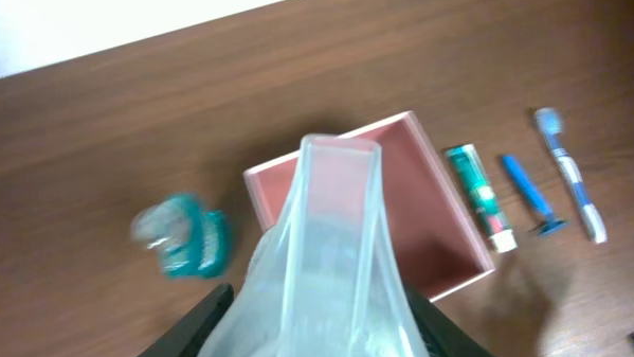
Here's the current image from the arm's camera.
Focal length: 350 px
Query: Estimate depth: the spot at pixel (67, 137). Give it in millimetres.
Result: 471
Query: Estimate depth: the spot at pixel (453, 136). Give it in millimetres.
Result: 484
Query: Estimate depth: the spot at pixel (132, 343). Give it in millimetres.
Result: 396
